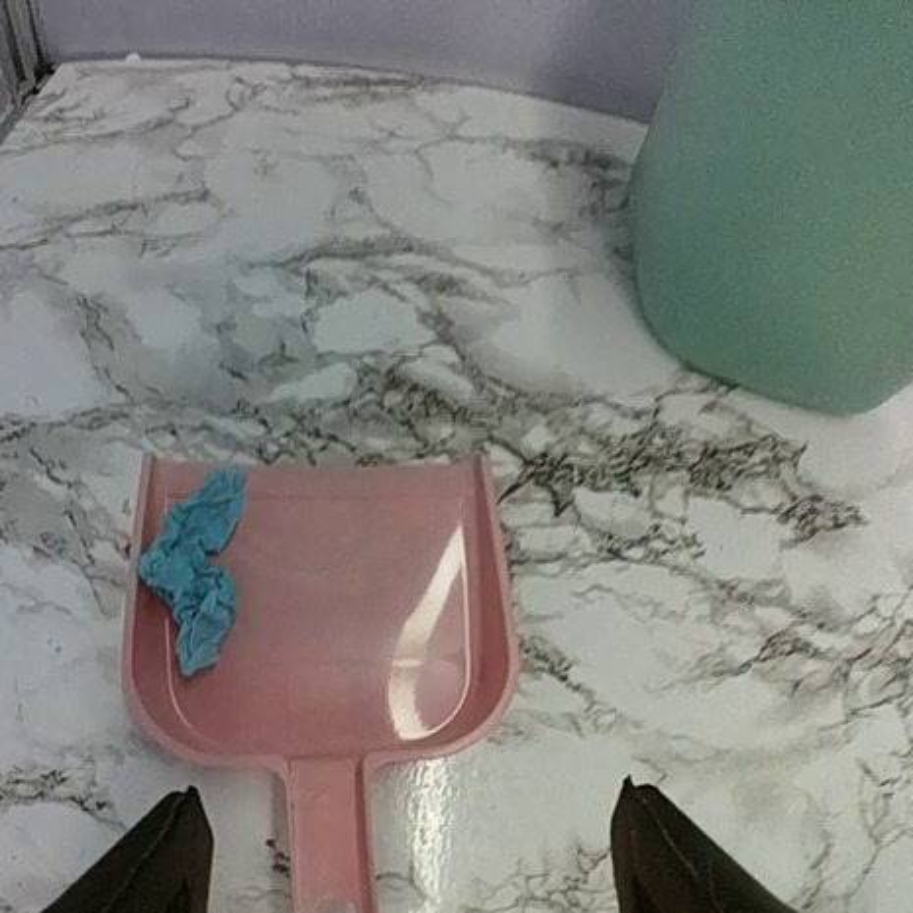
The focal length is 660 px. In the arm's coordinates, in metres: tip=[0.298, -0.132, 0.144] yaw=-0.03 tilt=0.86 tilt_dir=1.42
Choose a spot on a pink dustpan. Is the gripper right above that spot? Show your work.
Pink dustpan: pixel (368, 656)
Spot straight below the gripper: (358, 790)
Error right in the picture: about 0.003 m
Error up in the picture: about 0.052 m
Picture right, in the arm's axes = (cos(yaw), sin(yaw)) = (cos(-0.03), sin(-0.03)) = (1.000, -0.030)
Picture up, in the arm's axes = (-sin(yaw), cos(yaw)) = (0.030, 1.000)
Move = error right * picture right + error up * picture up = 0.003 * (1.000, -0.030) + 0.052 * (0.030, 1.000) = (0.005, 0.052) m
Goal = tip + move = (0.298, -0.132) + (0.005, 0.052) = (0.303, -0.080) m
Distance to move = sqrt(0.005^2 + 0.052^2) = 0.052 m
Lined up (within 0.02 m)? 0.052 >= 0.02, so no
